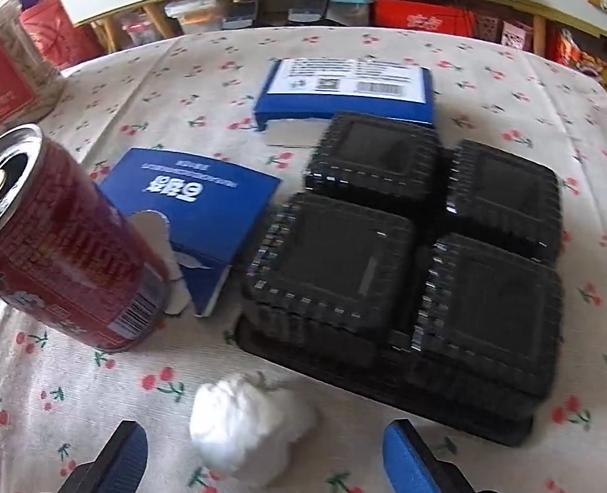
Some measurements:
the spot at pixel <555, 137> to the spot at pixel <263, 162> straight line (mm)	177
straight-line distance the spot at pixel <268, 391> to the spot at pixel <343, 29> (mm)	295
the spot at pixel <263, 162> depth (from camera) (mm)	195
